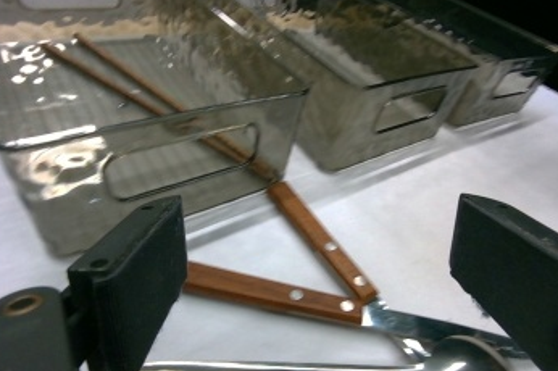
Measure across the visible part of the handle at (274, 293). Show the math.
Physical size ≈ 1.3 cm
Endpoints: (271, 308), (277, 283)
Size in the image = √((277 − 271)² + (308 − 283)²) = 26 px
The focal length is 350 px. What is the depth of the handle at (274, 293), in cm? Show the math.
Depth = focal length × physical size / size in the image = 350 × 1.3 / 26 = 17.5 cm
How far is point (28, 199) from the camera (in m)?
0.150
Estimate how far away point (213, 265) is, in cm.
19.8
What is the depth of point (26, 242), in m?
0.186
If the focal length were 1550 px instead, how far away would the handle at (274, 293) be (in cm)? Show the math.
Depth = focal length × physical size / size in the image = 1550 × 1.3 / 26 = 77.5 cm
